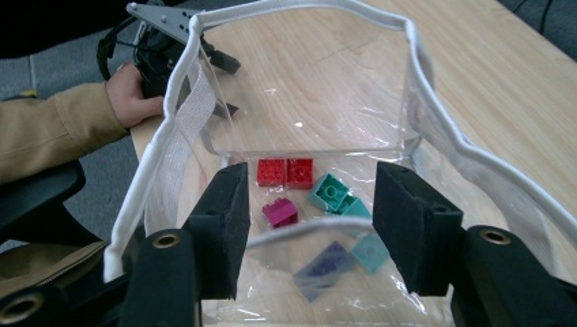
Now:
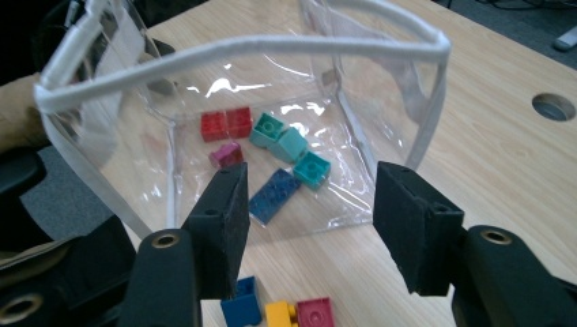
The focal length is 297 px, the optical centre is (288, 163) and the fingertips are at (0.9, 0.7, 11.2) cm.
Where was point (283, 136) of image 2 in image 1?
[346, 208]
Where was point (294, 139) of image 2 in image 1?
[358, 215]
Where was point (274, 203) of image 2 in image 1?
[323, 278]
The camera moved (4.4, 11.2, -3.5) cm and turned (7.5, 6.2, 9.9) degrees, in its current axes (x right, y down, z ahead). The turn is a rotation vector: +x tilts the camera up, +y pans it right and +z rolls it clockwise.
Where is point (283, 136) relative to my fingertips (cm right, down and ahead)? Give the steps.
Same point in image 1: (346, 208)
Lens distortion: small
Corrected for the turn = (346, 208) rotated by (-7.5, -6.2, -9.9) degrees = (325, 239)
Disparity in y = 239 - 136 = 103 px
Pixels from centre = 239 - 163 = 76 px
Depth = (focal length * move down - pixels from centre * move ahead) / disparity = (297 * 11.2 - 76 * (-3.5)) / 103 = (3326.4 - (-266)) / 103 = 3592.4 / 103 = 34.9 cm
Right of the camera = (x - centre x) * depth / focal length = (283 - 288) * 34.9 / 297 = -0.6 cm
Down from the camera = (y - centre y) * depth / focal length = (136 - 163) * 34.9 / 297 = -3.2 cm
From the fingertips = (right, down, depth) - fingertips = (-0.6, -3.2, 34.9) - (0.9, 0.7, 11.2) = (-1.5, -3.9, 23.7) cm
Between the fingers? no
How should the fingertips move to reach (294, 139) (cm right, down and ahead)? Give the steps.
Same point in image 1: (358, 215)
Lens distortion: small
Corrected for the turn = (358, 215) rotated by (-7.5, -6.2, -9.9) degrees = (338, 244)
Disparity in y = 244 - 139 = 105 px
Pixels from centre = 244 - 163 = 81 px
Depth = (focal length * move down - pixels from centre * move ahead) / disparity = (297 * 11.2 - 81 * (-3.5)) / 105 = (3326.4 - (-283.5)) / 105 = 3609.9 / 105 = 34.4 cm
Right of the camera = (x - centre x) * depth / focal length = (294 - 288) * 34.4 / 297 = 0.7 cm
Down from the camera = (y - centre y) * depth / focal length = (139 - 163) * 34.4 / 297 = -2.8 cm
From the fingertips = (right, down, depth) - fingertips = (0.7, -2.8, 34.4) - (0.9, 0.7, 11.2) = (-0.2, -3.5, 23.2) cm
Between the fingers? no
